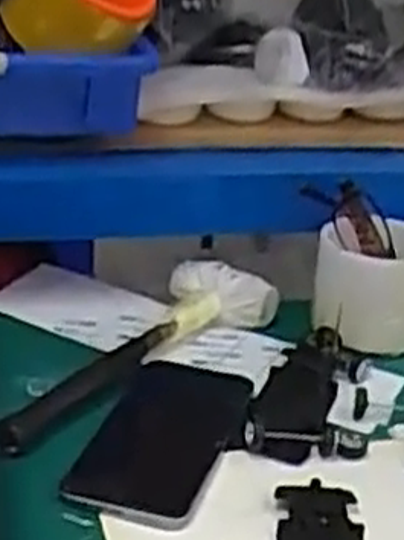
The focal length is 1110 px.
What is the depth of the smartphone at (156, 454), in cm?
67.5
